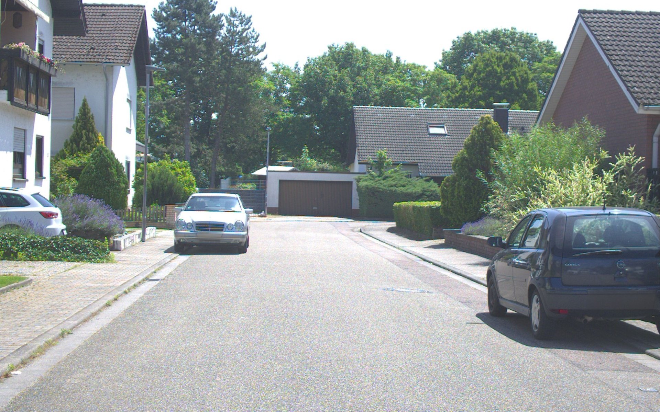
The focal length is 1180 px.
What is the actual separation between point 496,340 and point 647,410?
148 inches

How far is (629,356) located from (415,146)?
60059 millimetres

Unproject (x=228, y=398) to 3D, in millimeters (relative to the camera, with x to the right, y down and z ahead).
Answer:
(-709, 1394, 8408)

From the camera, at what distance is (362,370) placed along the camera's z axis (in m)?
9.77

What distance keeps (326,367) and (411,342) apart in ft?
6.36

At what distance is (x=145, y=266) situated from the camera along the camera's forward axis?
71.7 feet

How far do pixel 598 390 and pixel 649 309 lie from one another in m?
3.24

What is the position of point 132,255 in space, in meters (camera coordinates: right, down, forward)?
(-4.10, 1.13, 24.72)

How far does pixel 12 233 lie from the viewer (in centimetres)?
2339

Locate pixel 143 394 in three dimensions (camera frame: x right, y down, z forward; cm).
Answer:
(-133, 139, 852)

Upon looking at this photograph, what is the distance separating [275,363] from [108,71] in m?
39.0

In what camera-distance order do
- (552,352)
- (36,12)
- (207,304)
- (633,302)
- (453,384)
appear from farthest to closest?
(36,12)
(207,304)
(633,302)
(552,352)
(453,384)

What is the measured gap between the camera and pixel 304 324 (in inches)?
511

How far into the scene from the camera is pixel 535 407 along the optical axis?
27.3 ft

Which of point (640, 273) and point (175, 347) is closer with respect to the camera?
point (175, 347)

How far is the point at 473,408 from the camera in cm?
819

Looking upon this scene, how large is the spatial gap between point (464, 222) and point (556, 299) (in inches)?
1087

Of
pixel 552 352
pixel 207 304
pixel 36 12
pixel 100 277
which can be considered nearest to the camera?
pixel 552 352

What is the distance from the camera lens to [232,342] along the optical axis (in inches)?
451

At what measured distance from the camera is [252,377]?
9366 millimetres

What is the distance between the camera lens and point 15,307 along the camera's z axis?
1390cm

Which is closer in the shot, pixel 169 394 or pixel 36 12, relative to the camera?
pixel 169 394

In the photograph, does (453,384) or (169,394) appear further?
(453,384)
